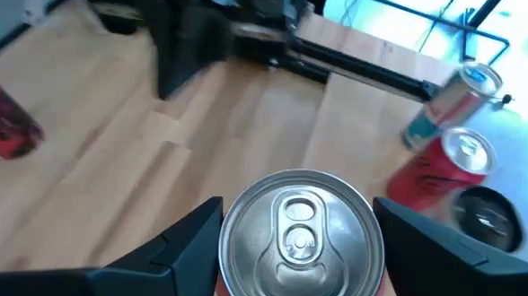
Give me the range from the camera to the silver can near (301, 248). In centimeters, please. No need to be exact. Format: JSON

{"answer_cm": 9}

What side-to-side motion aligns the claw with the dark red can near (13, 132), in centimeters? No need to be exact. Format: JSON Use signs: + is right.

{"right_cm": -34}

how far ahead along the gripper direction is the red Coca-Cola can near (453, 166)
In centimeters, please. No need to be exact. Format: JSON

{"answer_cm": 17}

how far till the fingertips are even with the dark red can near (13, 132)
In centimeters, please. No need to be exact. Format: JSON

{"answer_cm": 25}

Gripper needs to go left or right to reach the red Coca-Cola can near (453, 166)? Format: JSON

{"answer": "right"}

